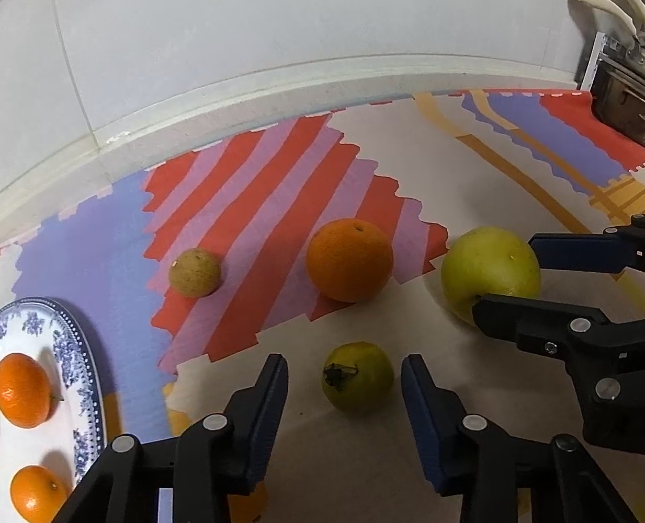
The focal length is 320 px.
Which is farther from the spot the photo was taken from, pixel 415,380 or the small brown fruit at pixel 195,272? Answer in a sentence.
Out of pixel 415,380 and the small brown fruit at pixel 195,272, the one further from the camera is the small brown fruit at pixel 195,272.
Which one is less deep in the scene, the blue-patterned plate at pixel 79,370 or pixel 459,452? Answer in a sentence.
In this photo, of the blue-patterned plate at pixel 79,370 and pixel 459,452, the one closer to the camera is pixel 459,452.
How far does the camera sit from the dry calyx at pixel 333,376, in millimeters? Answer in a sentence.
The dry calyx at pixel 333,376 lies at roughly 114 mm from the camera.
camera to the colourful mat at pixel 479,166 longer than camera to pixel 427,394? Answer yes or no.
Yes.
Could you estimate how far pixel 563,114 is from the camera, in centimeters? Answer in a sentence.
From where the picture was taken, pixel 563,114 is about 34.9 cm away.
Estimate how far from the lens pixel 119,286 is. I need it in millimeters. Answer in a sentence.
Pixel 119,286 is at a depth of 178 mm.
